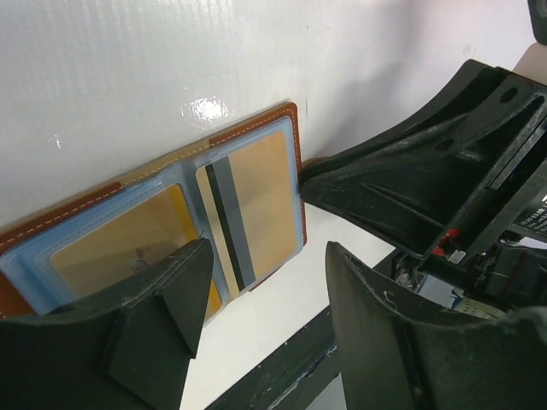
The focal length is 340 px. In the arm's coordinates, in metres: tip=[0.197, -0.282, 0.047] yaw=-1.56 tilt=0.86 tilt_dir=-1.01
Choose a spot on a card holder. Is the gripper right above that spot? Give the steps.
Card holder: at (225, 190)
Where the gripper would land: (221, 217)
Error right in the image ≈ 0.004 m
Error up in the image ≈ 0.014 m
Image right, in the arm's axes = (cos(yaw), sin(yaw)) = (cos(-1.56), sin(-1.56)) = (0.011, -1.000)
Image up, in the arm's axes = (-sin(yaw), cos(yaw)) = (1.000, 0.011)
Move = error right · image right + error up · image up = 0.004 · (0.011, -1.000) + 0.014 · (1.000, 0.011) = (0.014, -0.004) m
Goal = tip + move = (0.197, -0.282) + (0.014, -0.004) = (0.211, -0.286) m
Length of the move = √(0.014² + (-0.004)²) = 0.015 m
Lined up (within 0.02 m)? 0.015 < 0.02, so yes
